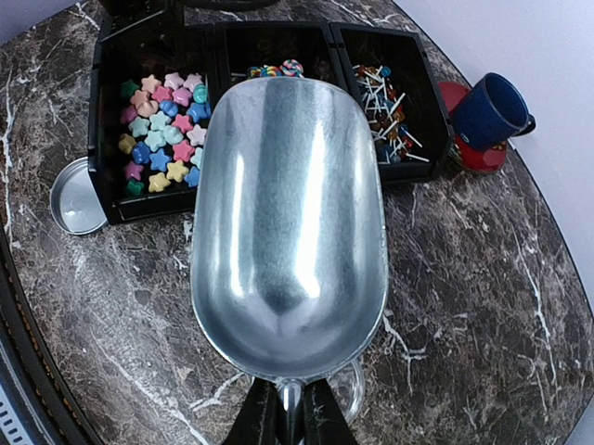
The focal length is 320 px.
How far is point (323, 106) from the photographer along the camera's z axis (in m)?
0.113

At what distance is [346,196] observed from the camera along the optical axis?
0.109 metres

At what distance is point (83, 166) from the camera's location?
11.90 inches

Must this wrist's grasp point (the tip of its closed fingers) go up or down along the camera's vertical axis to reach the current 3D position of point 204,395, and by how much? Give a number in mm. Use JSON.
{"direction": "down", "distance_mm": 116}

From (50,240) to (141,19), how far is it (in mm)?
243

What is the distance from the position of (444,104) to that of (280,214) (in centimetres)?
31.6

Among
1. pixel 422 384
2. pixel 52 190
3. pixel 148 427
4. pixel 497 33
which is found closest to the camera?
pixel 148 427

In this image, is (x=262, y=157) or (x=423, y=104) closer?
(x=262, y=157)

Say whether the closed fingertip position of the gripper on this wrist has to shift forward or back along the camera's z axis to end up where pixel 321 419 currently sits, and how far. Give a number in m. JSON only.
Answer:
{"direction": "back", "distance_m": 0.029}

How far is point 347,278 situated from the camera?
10.4 cm

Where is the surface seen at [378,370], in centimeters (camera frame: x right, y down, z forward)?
(9.7, 15.9, 30.8)

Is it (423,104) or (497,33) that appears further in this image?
(497,33)

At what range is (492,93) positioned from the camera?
362 mm

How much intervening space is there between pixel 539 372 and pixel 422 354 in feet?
0.800

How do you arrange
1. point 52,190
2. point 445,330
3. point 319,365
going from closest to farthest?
1. point 319,365
2. point 52,190
3. point 445,330

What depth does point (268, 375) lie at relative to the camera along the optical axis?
0.080 m

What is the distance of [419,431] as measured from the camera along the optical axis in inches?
11.62

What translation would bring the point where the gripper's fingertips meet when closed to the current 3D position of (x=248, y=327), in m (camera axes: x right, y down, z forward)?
(-0.013, -0.019, 0.003)

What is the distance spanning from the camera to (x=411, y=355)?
318mm

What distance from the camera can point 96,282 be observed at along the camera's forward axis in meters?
0.279

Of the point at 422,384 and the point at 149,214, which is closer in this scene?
the point at 149,214

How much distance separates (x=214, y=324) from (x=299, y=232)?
0.042 meters

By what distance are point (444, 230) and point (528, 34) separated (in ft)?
1.125

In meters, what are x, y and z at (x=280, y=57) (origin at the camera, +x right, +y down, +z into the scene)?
(-0.009, -0.193, 0.335)

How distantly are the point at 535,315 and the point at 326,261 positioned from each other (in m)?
0.460

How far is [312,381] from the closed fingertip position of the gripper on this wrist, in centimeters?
1.6

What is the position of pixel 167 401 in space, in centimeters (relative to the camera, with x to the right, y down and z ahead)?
(-11.9, 17.6, 26.3)
